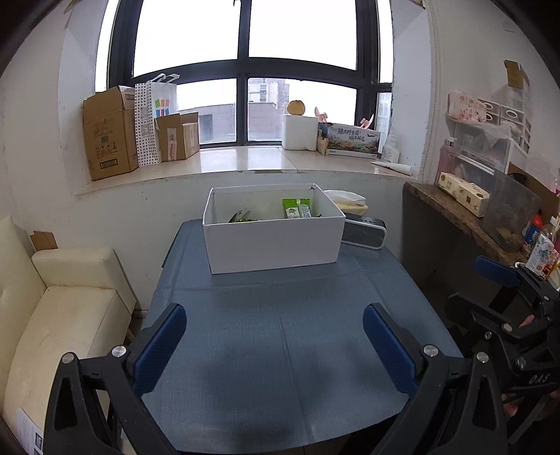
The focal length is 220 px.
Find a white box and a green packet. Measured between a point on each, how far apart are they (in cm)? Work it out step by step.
White box: pixel (272, 241), depth ≈ 42.0 cm
Green packet: pixel (295, 208), depth ≈ 58.1 cm
Offset in the image plane ≈ 10.9 cm
Depth offset = 58.1 - 42.0 = 16.1 cm
Distance = √(offset in the image plane² + depth offset²) = √(10.9² + 16.1²) = 19.4 cm
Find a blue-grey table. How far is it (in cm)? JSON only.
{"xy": [280, 333], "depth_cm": 33.0}
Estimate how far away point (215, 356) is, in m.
0.286
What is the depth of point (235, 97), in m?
0.963
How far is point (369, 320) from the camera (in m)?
0.102
